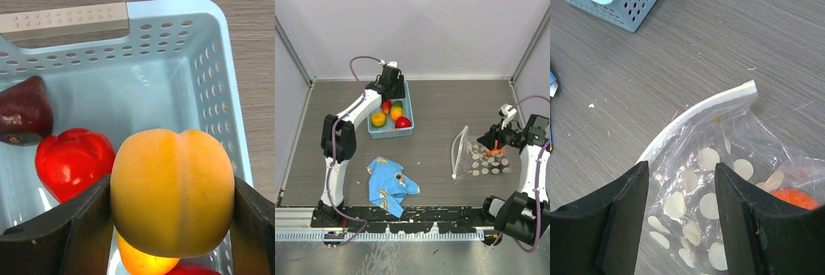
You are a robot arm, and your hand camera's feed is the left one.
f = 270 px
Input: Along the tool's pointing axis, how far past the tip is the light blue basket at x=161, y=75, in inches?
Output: 5.3 in
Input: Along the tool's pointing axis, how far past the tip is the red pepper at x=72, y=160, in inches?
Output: 1.4 in
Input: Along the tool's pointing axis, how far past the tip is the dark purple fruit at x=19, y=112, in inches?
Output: 2.5 in
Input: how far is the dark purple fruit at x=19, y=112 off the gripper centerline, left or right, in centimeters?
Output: 11.2 cm to the left
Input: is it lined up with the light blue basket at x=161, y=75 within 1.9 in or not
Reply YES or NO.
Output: YES
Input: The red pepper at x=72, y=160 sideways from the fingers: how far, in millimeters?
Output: 71 mm to the left
